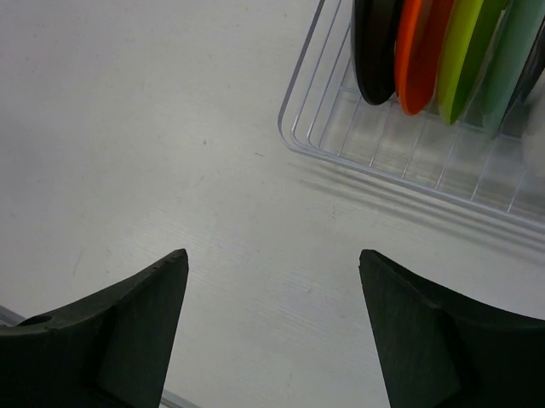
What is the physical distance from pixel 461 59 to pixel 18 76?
48.4cm

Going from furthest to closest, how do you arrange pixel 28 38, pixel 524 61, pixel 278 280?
pixel 28 38 → pixel 278 280 → pixel 524 61

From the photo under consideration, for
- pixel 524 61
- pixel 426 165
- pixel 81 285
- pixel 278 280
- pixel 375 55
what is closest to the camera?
pixel 524 61

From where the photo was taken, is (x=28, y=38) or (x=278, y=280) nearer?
(x=278, y=280)

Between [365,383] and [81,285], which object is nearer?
[365,383]

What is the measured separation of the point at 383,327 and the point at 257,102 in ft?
0.90

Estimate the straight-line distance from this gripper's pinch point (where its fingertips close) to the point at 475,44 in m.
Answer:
0.17

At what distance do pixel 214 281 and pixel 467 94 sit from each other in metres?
0.27

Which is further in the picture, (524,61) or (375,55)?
(375,55)

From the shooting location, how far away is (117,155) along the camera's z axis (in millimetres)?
374

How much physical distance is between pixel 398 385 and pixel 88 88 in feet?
1.40

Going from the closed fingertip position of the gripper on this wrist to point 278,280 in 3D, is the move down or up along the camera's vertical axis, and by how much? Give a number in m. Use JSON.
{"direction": "down", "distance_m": 0.049}

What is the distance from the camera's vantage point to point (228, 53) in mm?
348

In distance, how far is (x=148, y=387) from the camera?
0.335 feet

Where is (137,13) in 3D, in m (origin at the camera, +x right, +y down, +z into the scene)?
(-0.157, -0.219, 0.375)

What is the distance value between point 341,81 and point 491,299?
0.24m

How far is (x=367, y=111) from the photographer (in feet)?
1.03

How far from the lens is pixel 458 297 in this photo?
0.295ft

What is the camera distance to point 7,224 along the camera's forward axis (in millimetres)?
404

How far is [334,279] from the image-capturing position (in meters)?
0.32

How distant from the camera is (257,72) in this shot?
34.0 centimetres

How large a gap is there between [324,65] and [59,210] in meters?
0.34

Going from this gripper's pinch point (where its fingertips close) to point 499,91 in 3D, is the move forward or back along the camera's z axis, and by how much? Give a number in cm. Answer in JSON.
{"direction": "forward", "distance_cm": 4.7}

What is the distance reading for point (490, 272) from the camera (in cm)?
28.6

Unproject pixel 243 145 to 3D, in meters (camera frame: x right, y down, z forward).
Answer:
(-0.034, -0.062, 0.341)

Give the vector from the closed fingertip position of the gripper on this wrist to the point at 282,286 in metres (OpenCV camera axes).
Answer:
(0.008, 0.055, 0.178)

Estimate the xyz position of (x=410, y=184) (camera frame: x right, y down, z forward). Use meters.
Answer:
(0.121, -0.019, 0.302)
